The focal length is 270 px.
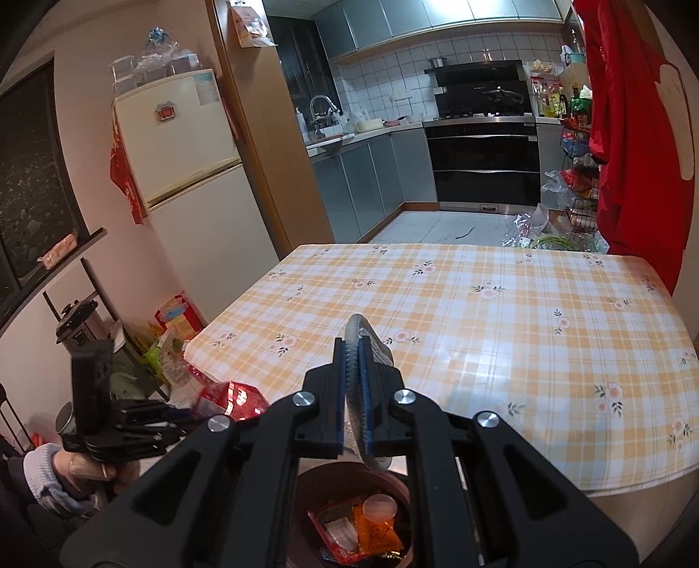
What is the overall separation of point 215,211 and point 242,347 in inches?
27.33

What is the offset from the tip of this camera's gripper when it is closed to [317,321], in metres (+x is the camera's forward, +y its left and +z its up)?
(0.465, 0.074, -0.056)

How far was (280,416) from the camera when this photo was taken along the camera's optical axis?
6.8 centimetres

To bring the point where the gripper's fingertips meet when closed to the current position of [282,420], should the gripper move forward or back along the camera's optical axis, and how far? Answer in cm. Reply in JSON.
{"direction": "back", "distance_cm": 6.2}

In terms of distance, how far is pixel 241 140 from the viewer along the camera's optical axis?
102.4 cm

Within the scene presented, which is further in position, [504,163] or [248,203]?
[504,163]

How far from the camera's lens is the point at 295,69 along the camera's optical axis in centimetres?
203.5

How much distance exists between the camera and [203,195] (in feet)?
3.102

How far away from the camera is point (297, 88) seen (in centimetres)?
212.5

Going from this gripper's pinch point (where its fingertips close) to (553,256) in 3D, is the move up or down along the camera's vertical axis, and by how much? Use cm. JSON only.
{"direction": "up", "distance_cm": 9.6}

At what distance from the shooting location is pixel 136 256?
1191mm

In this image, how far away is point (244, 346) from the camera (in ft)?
1.902

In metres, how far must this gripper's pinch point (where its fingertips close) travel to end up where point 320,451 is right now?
0.068

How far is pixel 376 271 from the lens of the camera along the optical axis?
70.7 centimetres

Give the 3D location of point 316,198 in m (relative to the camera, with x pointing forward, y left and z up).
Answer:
(1.391, 0.178, 0.438)

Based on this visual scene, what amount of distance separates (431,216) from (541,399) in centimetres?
204.7

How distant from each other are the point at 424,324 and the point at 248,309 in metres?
0.478

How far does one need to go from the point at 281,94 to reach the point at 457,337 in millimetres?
1307

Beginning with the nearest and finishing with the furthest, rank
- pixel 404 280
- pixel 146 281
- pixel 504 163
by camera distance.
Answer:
1. pixel 404 280
2. pixel 146 281
3. pixel 504 163

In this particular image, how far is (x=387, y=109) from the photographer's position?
2.411 m

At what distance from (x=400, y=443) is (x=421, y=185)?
236.8 cm

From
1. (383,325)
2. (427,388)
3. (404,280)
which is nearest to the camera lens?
(427,388)

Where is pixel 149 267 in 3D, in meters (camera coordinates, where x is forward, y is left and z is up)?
(1.264, 1.186, 0.075)

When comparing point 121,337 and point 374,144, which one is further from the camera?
point 374,144

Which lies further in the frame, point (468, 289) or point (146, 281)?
point (146, 281)

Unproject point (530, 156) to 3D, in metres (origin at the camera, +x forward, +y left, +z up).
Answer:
(1.484, -1.315, 0.898)

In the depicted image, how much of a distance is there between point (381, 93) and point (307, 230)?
2.029 meters
